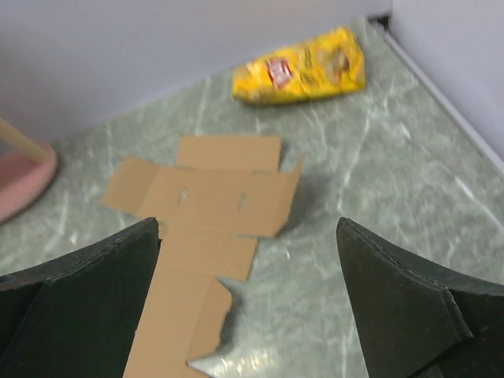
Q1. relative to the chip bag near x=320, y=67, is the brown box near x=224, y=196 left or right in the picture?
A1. left

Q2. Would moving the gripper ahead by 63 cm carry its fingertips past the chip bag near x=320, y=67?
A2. yes

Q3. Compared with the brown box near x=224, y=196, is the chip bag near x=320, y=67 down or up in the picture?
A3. up

